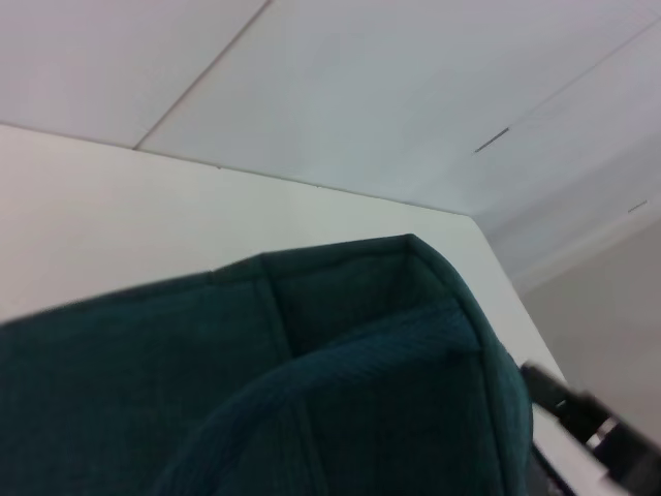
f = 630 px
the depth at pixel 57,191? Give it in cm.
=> 38.0 cm
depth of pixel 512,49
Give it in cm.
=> 51.7 cm
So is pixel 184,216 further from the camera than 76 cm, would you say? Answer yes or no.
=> no
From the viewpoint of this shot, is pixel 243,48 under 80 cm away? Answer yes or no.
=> yes
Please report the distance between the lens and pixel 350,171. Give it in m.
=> 0.610 m
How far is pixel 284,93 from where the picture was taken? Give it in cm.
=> 45.2 cm
